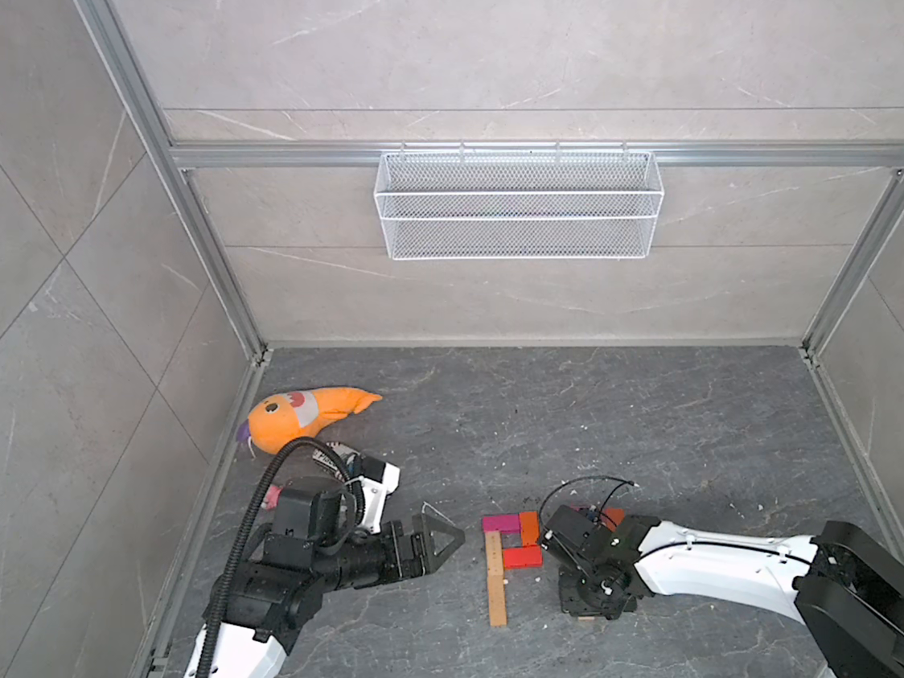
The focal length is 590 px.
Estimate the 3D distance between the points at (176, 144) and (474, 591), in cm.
84.5
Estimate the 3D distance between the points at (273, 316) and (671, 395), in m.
0.828
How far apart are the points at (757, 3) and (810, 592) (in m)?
0.763
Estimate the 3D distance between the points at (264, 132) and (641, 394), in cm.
79.9
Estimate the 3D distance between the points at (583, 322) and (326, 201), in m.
0.550
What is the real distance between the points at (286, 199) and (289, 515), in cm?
66.2
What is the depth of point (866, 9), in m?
0.796
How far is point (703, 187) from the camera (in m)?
0.994
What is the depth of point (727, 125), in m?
0.918
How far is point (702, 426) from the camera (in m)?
1.102
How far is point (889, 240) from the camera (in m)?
1.049
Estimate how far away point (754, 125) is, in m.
0.916
